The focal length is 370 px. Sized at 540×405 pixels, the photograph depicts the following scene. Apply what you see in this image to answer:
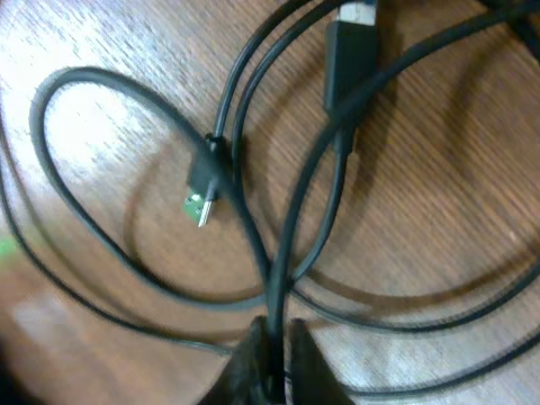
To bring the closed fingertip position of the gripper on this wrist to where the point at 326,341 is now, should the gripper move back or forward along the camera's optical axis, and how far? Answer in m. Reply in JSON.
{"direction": "forward", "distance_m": 0.041}

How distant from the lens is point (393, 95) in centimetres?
11.1

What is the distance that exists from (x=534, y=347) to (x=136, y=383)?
0.168 m

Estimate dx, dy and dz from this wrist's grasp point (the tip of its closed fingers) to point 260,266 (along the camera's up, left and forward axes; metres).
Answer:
(0.011, 0.007, 0.041)

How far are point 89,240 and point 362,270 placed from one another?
12.4cm

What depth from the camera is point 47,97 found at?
163 millimetres

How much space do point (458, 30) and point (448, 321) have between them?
89mm

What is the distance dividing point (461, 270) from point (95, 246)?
153mm

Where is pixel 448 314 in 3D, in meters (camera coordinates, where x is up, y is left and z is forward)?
(-0.037, -0.059, 0.118)

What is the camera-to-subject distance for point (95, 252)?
0.563ft

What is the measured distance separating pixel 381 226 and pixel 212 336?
0.285ft

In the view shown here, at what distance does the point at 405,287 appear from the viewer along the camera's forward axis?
0.397ft

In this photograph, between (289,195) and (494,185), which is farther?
(289,195)

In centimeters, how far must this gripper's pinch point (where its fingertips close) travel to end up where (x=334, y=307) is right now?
4.3

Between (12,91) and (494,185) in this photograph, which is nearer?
(494,185)

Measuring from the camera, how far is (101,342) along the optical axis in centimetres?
18.2

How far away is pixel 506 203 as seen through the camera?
0.105 metres

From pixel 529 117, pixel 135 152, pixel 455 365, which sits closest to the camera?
pixel 529 117

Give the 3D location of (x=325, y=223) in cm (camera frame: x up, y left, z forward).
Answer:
(-0.7, -1.9, 12.5)

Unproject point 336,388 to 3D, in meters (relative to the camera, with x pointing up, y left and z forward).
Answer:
(-0.030, -0.011, 0.059)

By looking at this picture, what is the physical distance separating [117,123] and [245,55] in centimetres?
6.3

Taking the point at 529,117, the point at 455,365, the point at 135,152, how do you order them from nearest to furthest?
1. the point at 529,117
2. the point at 455,365
3. the point at 135,152

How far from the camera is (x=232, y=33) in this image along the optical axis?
0.126m

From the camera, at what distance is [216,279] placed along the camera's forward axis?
0.489 ft

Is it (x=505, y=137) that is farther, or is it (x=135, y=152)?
(x=135, y=152)

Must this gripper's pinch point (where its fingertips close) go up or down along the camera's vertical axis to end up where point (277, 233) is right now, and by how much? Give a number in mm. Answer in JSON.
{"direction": "up", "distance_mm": 23}

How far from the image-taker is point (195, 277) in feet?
0.502
